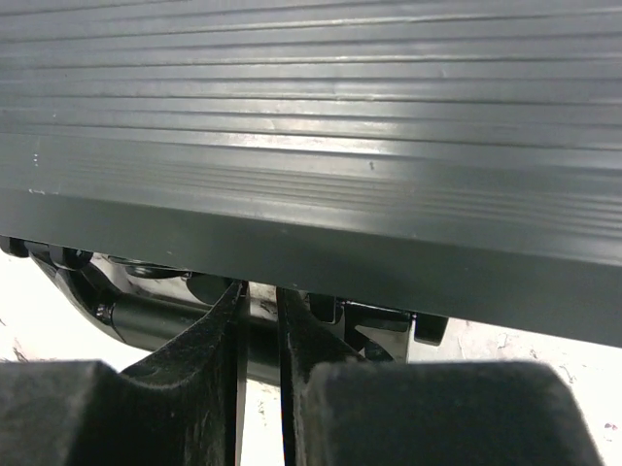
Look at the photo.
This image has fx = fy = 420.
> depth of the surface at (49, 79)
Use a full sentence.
The camera is separated from the surface at (49, 79) by 7.0cm.
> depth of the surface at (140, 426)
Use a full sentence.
The camera is separated from the surface at (140, 426) by 4.4cm.
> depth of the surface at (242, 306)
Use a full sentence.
The camera is separated from the surface at (242, 306) by 12.1cm.
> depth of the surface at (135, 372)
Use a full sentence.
The camera is separated from the surface at (135, 372) by 7.0cm.
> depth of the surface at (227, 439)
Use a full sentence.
The camera is separated from the surface at (227, 439) by 8.7cm.
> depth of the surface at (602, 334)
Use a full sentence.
The camera is separated from the surface at (602, 334) by 5.5cm.
